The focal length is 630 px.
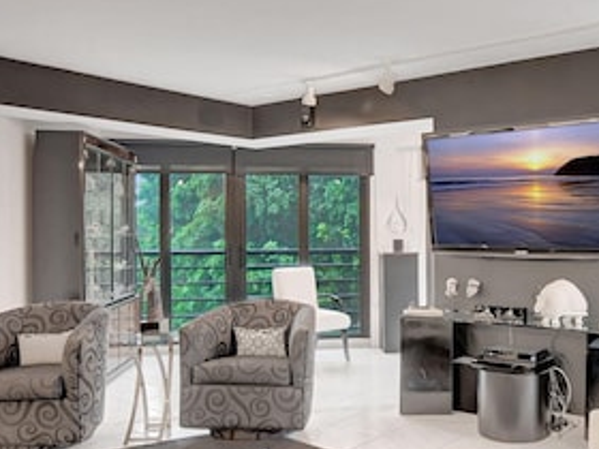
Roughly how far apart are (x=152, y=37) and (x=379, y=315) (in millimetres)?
3913

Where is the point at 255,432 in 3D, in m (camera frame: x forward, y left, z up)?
(4.14, 0.24, -1.33)

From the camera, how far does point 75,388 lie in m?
4.15

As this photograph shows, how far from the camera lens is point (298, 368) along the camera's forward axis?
4067 mm

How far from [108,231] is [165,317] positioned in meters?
1.59

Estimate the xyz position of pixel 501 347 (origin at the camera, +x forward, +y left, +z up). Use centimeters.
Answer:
(427, -145, -88)

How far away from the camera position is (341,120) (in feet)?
17.4

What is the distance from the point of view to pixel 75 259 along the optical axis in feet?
18.5

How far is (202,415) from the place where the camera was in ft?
13.7

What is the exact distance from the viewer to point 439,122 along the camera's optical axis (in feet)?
15.3

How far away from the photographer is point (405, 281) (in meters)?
6.71

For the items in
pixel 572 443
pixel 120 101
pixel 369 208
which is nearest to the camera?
pixel 572 443

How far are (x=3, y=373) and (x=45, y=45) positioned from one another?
6.79 feet

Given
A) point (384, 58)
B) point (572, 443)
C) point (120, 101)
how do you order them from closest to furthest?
point (572, 443)
point (384, 58)
point (120, 101)

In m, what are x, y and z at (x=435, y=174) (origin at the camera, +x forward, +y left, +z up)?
(4.57, -1.02, 0.37)

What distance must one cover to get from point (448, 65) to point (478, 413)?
2470 millimetres

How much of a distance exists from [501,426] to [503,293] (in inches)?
38.6

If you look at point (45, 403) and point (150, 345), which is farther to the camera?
point (150, 345)

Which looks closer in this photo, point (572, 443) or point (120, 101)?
point (572, 443)

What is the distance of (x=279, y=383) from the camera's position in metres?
4.07

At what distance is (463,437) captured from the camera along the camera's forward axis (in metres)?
3.90

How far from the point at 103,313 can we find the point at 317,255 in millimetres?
3139
